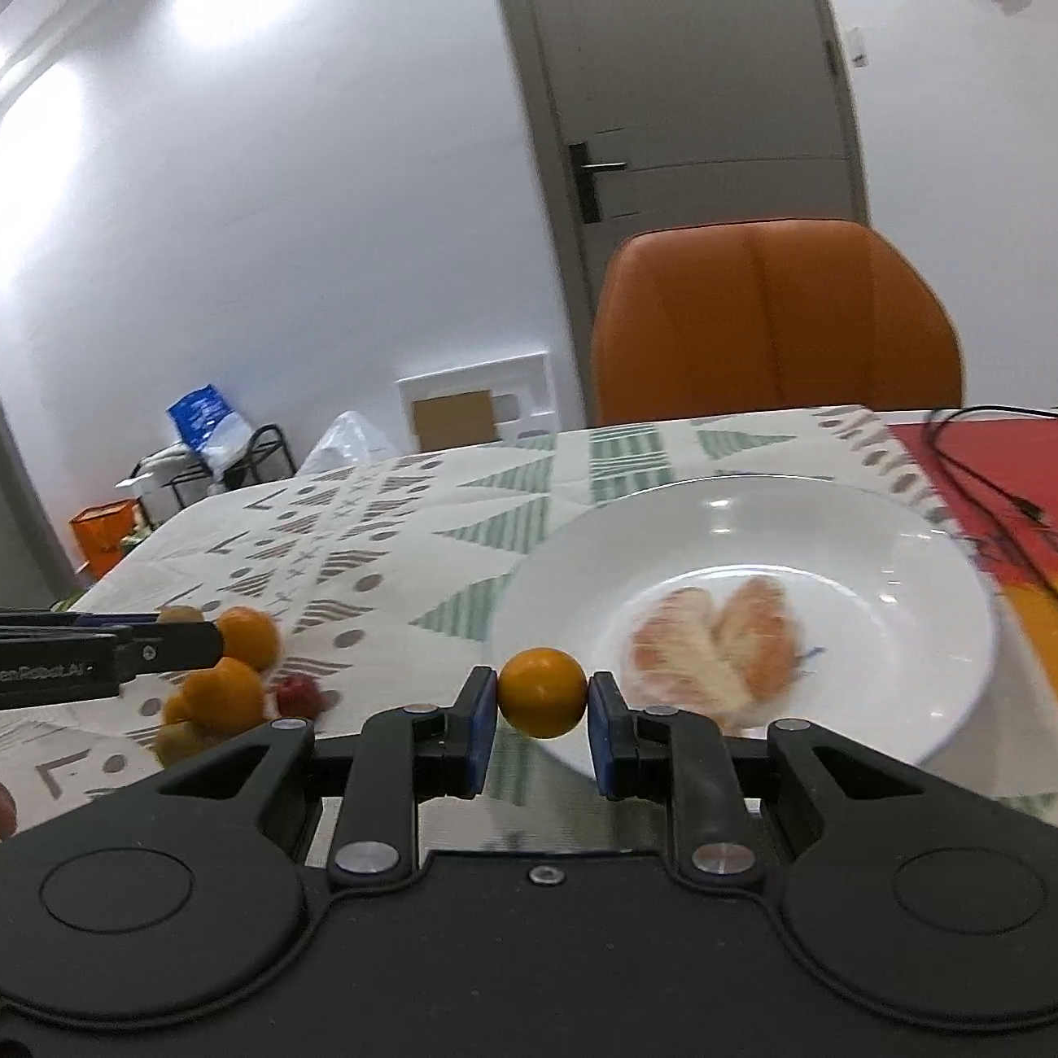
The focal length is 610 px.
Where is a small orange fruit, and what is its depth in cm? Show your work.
Pixel: (541, 692)
Opposite edges: (542, 648), (542, 738)
Apparent span = 738 − 648 = 90 px
Actual span ≈ 2.1 cm
Distance from the camera = focal length × actual span ÷ apparent span = 610 × 2.1 ÷ 90 = 14.2 cm
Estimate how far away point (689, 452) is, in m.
0.437
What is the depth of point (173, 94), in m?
1.312
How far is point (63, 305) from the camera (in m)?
1.725
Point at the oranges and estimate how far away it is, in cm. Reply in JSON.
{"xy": [229, 692], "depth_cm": 25.2}
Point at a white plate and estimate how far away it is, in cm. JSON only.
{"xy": [921, 561], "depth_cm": 23.1}
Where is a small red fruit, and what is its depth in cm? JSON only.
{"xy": [298, 692], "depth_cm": 26.2}
